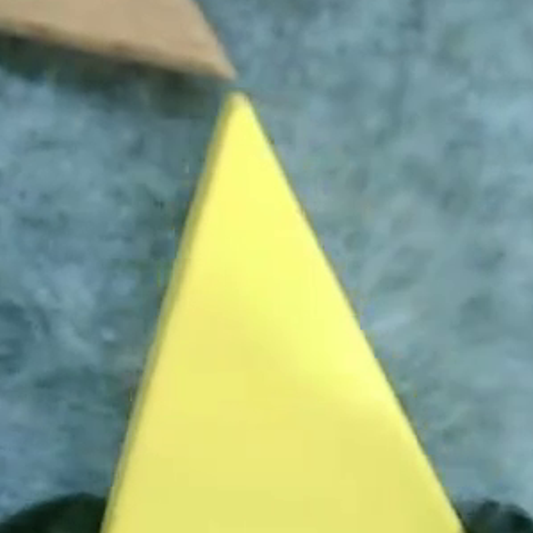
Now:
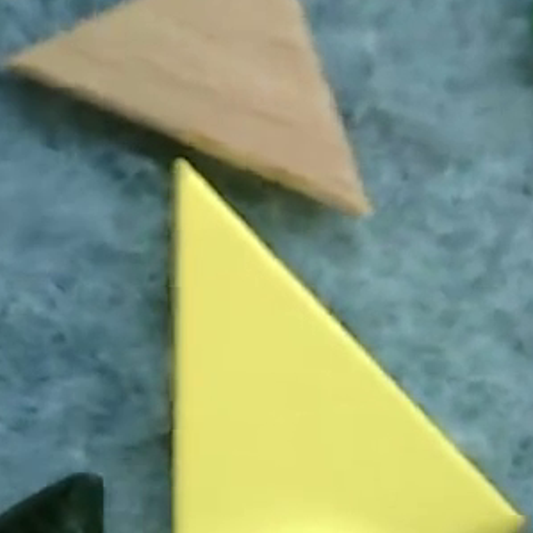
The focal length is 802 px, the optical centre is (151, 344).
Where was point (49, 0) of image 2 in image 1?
out of view
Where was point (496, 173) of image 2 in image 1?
[382, 12]
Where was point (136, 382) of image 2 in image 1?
[36, 313]
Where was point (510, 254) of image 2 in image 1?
[412, 97]
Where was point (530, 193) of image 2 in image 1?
[421, 26]
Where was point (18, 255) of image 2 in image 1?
out of view
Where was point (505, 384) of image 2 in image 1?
[435, 245]
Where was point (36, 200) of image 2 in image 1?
out of view
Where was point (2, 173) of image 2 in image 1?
out of view
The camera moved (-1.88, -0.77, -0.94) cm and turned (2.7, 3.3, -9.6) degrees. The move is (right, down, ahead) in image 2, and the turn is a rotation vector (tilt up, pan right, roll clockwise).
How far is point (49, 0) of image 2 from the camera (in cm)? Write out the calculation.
Match in image 1: out of view, so can't triangulate
Depth by eye ≈ 10.2 cm
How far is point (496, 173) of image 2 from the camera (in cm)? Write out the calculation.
Match in image 1: (382, 12)
Lens distortion: small
Corrected for the turn = (382, 12) rotated by (-2.7, -3.3, 9.6) degrees = (376, 98)
Disparity in x = 376 - 496 = -120 px
Pixels from centre = 376 - 151 = 225 px
Depth = (focal length * move right - pixels from centre * move ahead) / disparity = (802 * (-1.88) - 225 * (-0.94)) / (-120) = (-1507.76 - (-211.5)) / (-120) = -1296.26 / (-120) = 10.8 cm
